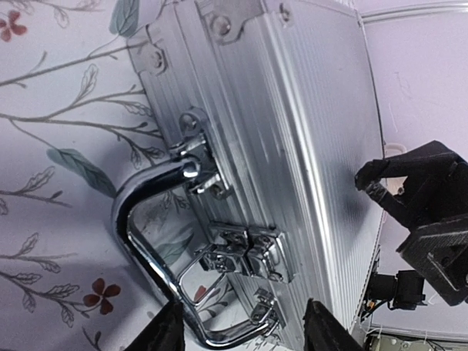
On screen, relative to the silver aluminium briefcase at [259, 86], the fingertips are lower.
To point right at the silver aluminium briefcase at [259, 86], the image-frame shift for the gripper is up.
